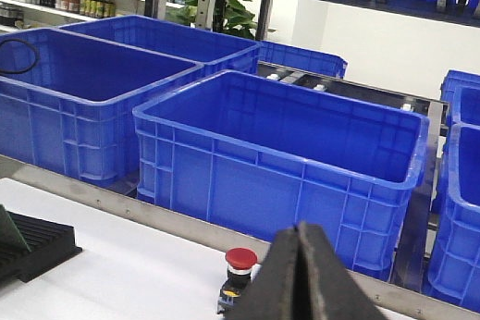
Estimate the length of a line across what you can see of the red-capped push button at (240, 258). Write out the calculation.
Physical span ≈ 3.7 cm
Edge pixels: (226, 258), (257, 258)
Span in pixels = 257 - 226 = 31 px
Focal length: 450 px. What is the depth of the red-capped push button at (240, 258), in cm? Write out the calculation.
Distance from the camera = focal length × physical span / span in pixels = 450 × 3.7 / 31 = 53.7 cm
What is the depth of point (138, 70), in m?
1.008
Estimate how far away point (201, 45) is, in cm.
130.7
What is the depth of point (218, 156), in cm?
65.6
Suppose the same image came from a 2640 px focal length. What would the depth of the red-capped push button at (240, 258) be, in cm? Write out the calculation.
Distance from the camera = focal length × physical span / span in pixels = 2640 × 3.7 / 31 = 315.1 cm
